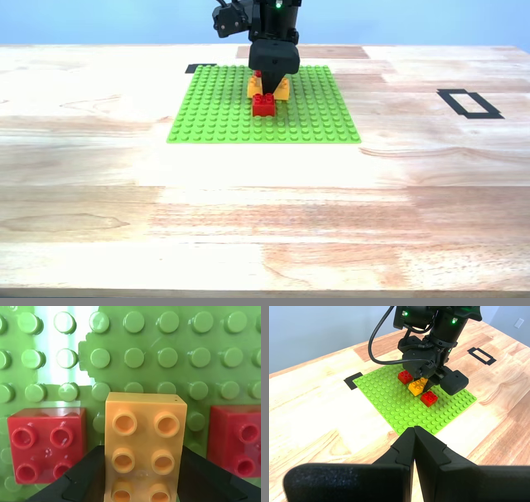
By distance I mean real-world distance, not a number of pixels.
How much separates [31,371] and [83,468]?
2.36 inches

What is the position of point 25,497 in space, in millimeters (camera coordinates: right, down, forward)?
(-59, 52, 124)

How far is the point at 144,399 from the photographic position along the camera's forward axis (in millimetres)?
95

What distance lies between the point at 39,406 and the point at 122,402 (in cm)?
4.9

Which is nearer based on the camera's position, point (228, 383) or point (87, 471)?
point (87, 471)

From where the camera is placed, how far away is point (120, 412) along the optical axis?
88 mm

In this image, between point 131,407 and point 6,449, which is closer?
point 131,407

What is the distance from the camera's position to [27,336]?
10.7cm

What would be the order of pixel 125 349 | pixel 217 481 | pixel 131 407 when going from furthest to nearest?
pixel 125 349 → pixel 131 407 → pixel 217 481

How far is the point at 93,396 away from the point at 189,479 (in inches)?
2.31

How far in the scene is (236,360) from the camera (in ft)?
0.371

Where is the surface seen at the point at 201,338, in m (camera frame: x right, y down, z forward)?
(0.034, -0.031, 0.112)

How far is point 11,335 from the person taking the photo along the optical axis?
4.20 inches

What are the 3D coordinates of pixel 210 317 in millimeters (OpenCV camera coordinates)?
(37, -40, 108)

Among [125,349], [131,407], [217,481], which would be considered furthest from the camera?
[125,349]

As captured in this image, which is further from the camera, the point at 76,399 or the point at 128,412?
the point at 76,399

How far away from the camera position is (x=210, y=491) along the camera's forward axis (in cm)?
7.0

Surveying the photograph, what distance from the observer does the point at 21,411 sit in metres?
0.107

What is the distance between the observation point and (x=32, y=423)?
0.319ft

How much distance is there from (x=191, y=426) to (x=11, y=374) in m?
0.094

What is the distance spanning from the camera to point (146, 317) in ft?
0.356

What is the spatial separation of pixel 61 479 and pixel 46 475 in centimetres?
3.9
